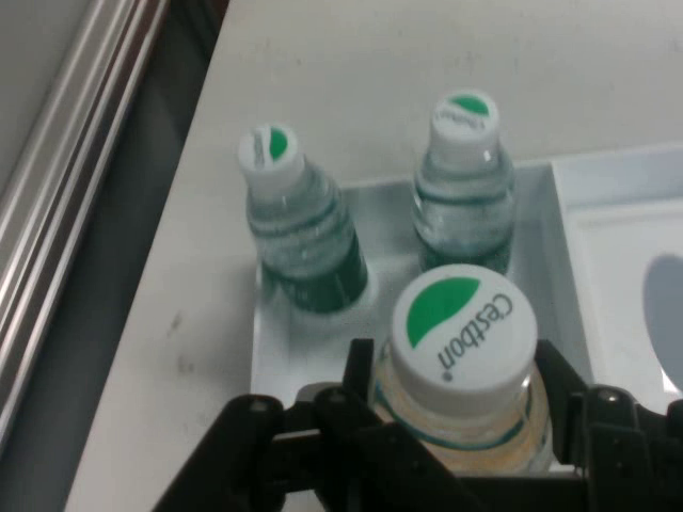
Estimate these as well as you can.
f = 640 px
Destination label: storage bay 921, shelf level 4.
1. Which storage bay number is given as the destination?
The destination is storage bay 921.
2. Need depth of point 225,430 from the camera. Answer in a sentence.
Its depth is about 122 millimetres.
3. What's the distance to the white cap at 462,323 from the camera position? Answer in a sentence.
The depth is 146 millimetres.
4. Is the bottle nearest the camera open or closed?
Closed
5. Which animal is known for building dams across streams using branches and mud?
The beaver is known for building dams across streams.
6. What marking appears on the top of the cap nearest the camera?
A green leaf shape and the word "Cestbon"
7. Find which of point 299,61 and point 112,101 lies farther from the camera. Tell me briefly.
Looks like point 112,101.
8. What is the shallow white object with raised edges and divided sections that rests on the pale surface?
It is a white tray with compartments.
